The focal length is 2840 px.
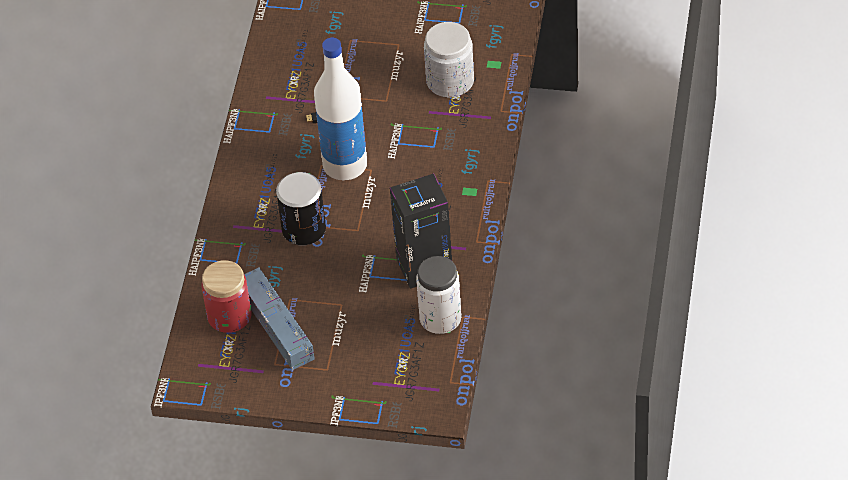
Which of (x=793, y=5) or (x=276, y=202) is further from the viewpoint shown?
(x=793, y=5)

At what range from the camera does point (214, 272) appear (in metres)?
4.556

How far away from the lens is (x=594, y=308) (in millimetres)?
5434

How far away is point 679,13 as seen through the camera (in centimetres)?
589.0

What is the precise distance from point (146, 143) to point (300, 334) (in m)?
1.287

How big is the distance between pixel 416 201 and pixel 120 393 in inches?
42.29

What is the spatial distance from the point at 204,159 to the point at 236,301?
119.4cm

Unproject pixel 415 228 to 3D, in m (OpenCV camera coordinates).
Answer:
(-0.014, -0.018, 4.537)

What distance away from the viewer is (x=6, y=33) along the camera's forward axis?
19.515ft

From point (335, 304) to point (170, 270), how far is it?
38.04 inches

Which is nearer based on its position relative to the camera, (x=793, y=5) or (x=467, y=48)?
(x=467, y=48)

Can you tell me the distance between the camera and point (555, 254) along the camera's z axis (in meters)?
5.519

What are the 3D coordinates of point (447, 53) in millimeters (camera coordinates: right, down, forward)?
(40, -316, 4815)

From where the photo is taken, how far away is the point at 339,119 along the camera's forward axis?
4677 mm

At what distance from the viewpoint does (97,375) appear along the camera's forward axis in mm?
5395

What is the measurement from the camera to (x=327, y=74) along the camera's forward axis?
15.186 feet

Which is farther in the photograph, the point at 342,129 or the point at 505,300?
the point at 505,300

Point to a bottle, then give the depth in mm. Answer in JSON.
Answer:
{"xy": [339, 117], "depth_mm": 4673}

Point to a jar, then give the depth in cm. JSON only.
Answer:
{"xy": [438, 295], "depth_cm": 450.7}
